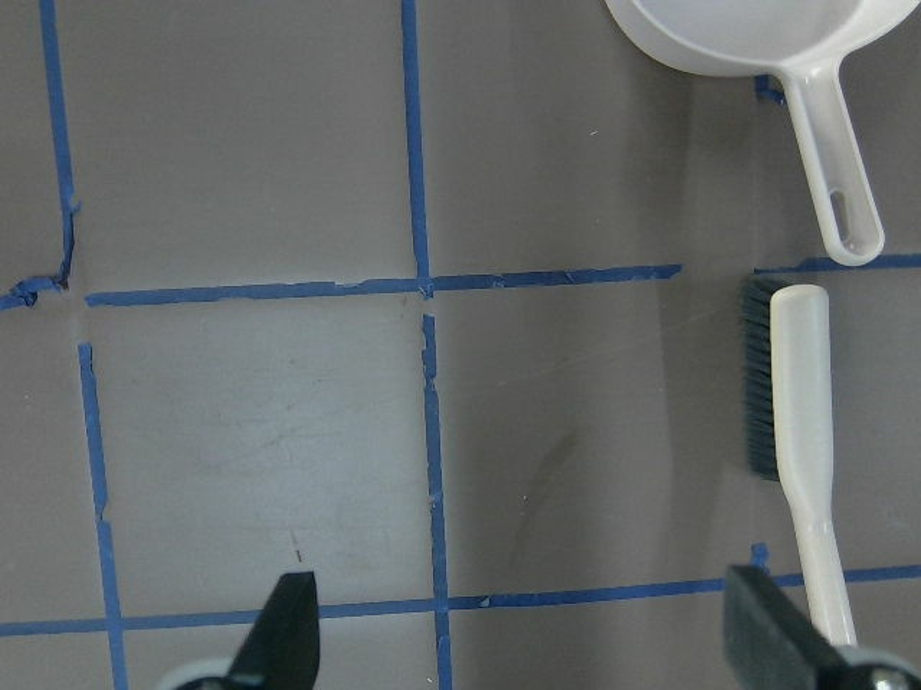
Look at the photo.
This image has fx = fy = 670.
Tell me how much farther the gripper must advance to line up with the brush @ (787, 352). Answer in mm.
276 millimetres
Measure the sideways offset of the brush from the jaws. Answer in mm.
194 millimetres right
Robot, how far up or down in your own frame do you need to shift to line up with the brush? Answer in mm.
23 millimetres up
